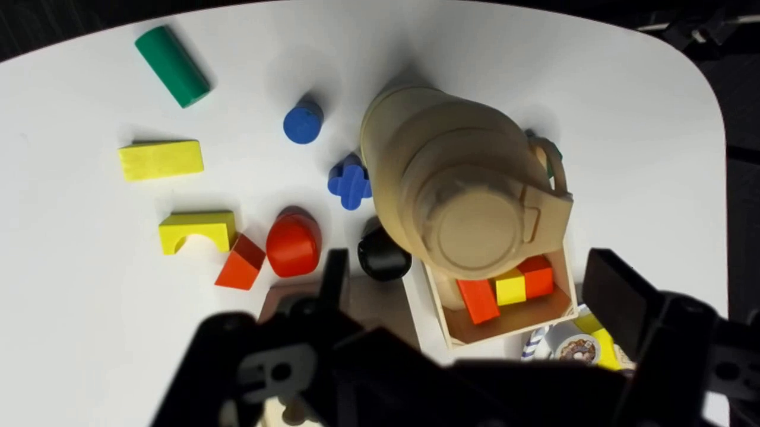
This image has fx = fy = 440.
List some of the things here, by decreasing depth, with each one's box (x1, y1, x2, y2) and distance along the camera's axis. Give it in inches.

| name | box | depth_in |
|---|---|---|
| wooden box | [425, 248, 578, 349] | 17.8 |
| yellow rectangular block | [493, 269, 527, 305] | 17.7 |
| red block | [517, 256, 554, 299] | 17.7 |
| red block | [457, 279, 500, 324] | 17.0 |
| red block | [215, 234, 266, 290] | 16.4 |
| yellow arch block | [159, 212, 236, 255] | 16.3 |
| red block | [266, 214, 321, 278] | 15.9 |
| yellow rectangular block | [119, 141, 204, 181] | 15.8 |
| blue cross-shaped block | [328, 154, 372, 211] | 15.4 |
| green cylinder block | [135, 26, 211, 108] | 14.2 |
| beige thermos jug | [360, 87, 572, 279] | 6.7 |

